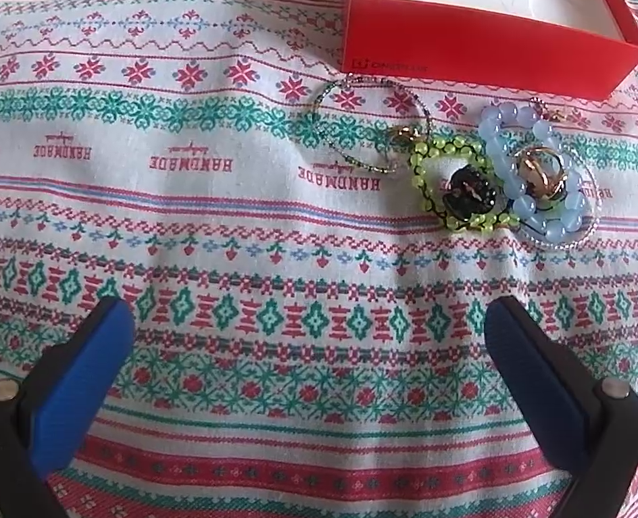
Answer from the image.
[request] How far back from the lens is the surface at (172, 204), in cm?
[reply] 18.0 centimetres
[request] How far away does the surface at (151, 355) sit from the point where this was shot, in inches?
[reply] 6.1 inches
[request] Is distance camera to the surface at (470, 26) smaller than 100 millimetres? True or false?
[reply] false
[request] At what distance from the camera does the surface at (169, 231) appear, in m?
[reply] 0.177 metres
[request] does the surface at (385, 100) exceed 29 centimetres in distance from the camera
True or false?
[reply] false
